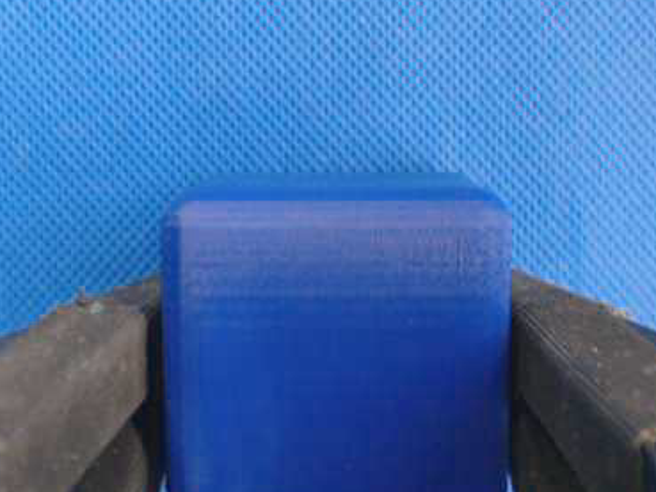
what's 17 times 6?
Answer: 17 times 6 is 102.
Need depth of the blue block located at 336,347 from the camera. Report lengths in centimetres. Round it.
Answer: 13cm
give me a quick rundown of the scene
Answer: A dark blue block with bevelled edges sits between two dark, worn gripper fingers at the bottom of the view. Behind it is a lighter blue surface with a small repeating dimpled texture. Nothing else stands out in the frame.
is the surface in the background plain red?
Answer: No, the background surface is blue with a fine textured pattern.
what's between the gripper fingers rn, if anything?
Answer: a dark blue block
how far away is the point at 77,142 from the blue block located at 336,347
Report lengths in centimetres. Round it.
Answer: 6cm
